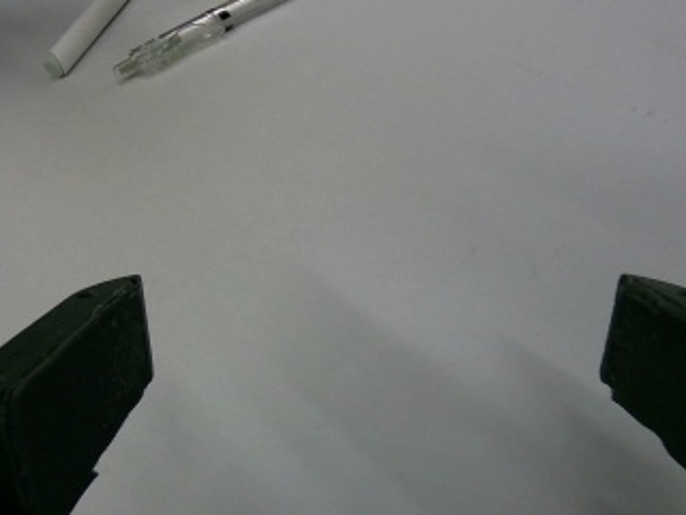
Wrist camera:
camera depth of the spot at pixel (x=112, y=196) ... 19 cm.
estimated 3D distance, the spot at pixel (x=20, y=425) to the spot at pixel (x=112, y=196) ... 15 cm.
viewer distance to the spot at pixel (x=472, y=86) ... 18 cm.
